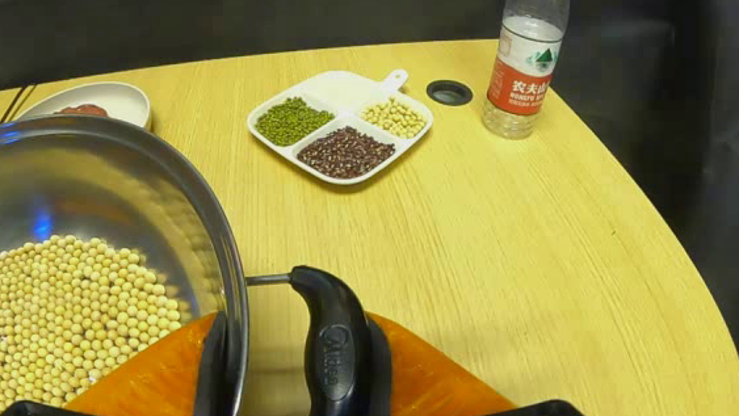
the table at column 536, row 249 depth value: 33.1 cm
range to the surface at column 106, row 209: 20.2 cm
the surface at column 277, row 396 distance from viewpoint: 23.9 cm
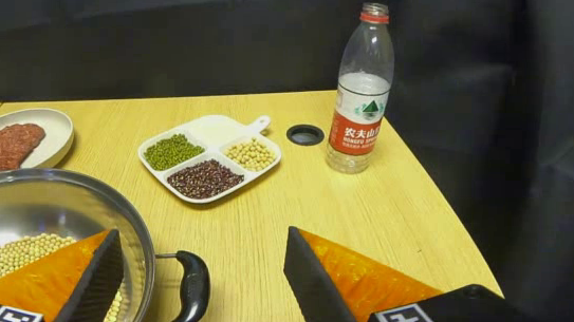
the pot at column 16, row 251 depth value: 25.8 cm
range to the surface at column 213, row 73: 61.1 cm
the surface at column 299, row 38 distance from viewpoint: 59.2 cm
